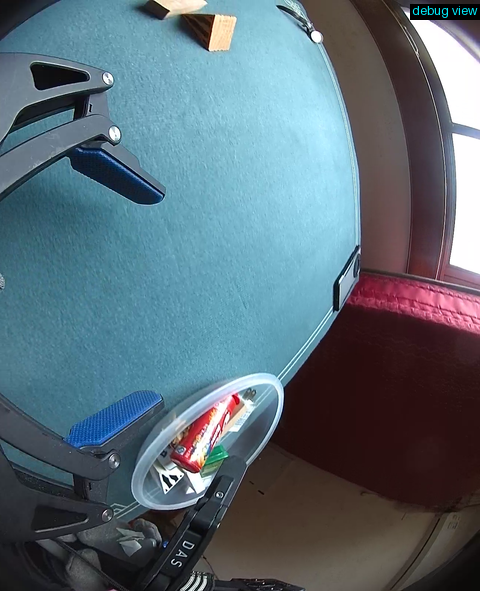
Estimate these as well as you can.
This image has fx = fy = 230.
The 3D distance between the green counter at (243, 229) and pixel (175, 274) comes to 7 centimeters.
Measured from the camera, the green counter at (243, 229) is 19 centimeters away.
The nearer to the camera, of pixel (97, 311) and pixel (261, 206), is pixel (97, 311).
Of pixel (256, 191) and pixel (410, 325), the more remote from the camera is pixel (410, 325).
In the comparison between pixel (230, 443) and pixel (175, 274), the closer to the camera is pixel (175, 274).
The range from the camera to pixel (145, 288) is 14 centimeters.
